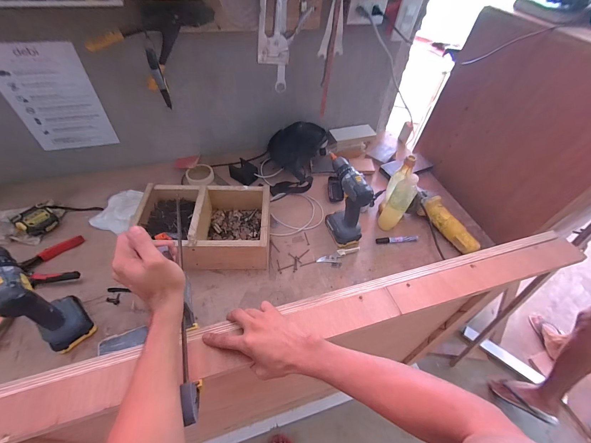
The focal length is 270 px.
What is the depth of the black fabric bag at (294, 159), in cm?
95.9
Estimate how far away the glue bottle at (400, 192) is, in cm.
81.0
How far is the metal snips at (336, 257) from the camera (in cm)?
78.0
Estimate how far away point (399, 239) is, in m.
0.822
